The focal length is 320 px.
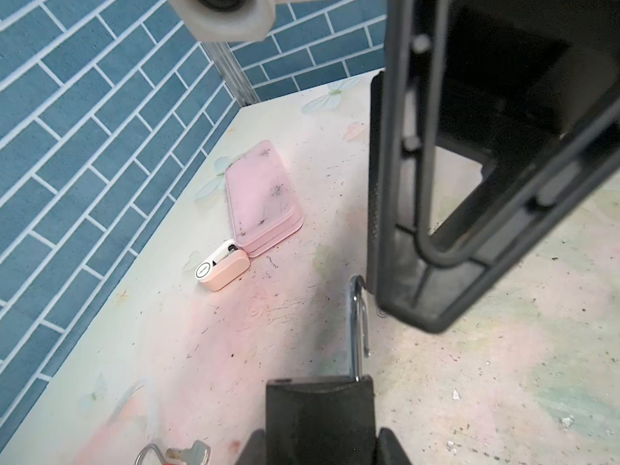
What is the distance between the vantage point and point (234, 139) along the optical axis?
0.66 m

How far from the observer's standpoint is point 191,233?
20.34 inches

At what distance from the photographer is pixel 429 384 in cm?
22.7

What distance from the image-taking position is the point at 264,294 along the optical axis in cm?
36.3

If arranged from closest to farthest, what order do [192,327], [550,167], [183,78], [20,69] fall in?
[550,167] < [192,327] < [20,69] < [183,78]

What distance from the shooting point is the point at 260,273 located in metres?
0.39

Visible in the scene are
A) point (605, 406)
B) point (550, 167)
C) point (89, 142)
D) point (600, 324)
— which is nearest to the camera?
point (550, 167)

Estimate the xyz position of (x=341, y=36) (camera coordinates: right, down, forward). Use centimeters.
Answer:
(5.9, -33.6, 61.8)

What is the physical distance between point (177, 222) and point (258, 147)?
0.616 feet

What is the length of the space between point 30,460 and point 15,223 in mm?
289

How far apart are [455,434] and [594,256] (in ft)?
0.53

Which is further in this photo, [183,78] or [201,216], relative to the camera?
[183,78]

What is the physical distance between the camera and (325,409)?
84 millimetres

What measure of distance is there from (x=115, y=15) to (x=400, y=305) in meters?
0.70

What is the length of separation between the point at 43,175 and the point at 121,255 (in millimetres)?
155

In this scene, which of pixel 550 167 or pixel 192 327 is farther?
pixel 192 327

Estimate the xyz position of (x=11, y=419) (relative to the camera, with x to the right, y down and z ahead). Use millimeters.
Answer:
(-424, 247, 444)

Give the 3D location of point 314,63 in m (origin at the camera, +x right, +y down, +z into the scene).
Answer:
(0.011, -0.319, 0.678)

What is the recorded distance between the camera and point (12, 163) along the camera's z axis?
1.491 feet

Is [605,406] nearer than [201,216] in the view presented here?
Yes

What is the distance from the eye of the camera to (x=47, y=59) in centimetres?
49.3

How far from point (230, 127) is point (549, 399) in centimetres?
68.0

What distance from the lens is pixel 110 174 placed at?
1.823 feet
